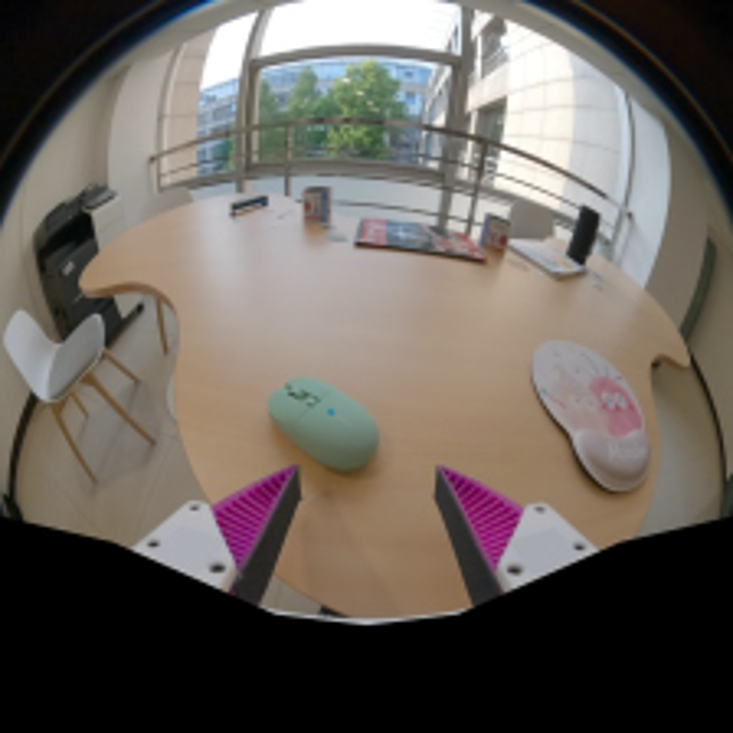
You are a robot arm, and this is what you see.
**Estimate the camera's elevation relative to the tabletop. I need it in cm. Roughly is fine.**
It's 21 centimeters up.

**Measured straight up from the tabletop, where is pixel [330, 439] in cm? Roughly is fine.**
Its height is 3 centimeters.

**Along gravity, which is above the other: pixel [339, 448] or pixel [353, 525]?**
Pixel [339, 448] is higher.

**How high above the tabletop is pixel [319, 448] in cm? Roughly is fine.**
Its height is 2 centimeters.

